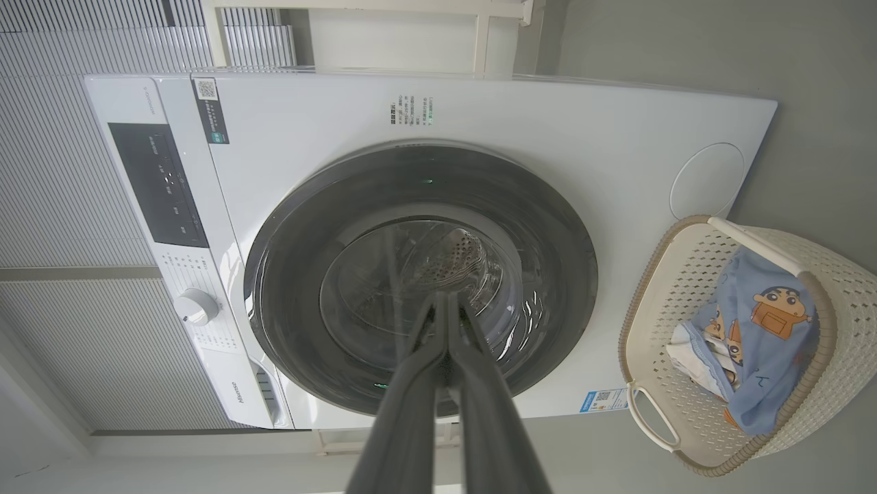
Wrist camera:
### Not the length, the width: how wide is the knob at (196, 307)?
About 4.9 centimetres across.

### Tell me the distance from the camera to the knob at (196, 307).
It's roughly 47.0 centimetres from the lens.

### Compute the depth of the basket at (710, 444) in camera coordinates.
That's 42.6 centimetres.

